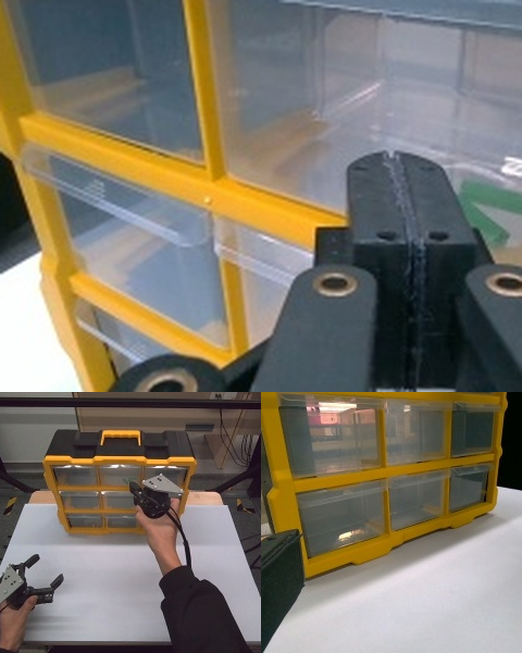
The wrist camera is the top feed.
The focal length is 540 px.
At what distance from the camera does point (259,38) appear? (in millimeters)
161 mm
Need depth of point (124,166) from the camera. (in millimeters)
230 mm
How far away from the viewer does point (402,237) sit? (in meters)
0.085 m
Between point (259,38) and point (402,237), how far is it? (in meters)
0.096 m
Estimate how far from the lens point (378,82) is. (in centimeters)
14.0 cm
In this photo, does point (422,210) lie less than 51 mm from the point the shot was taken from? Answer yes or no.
no
